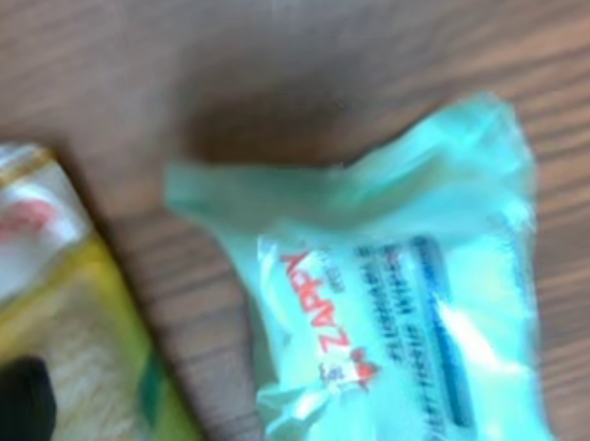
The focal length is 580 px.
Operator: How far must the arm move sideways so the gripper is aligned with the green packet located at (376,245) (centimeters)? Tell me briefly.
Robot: Close to 0.7 centimeters right.
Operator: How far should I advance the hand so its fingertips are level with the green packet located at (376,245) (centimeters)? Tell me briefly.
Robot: Still 2.7 centimeters.
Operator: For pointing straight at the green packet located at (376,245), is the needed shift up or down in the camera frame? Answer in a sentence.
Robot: It has to go up to point at the green packet located at (376,245).
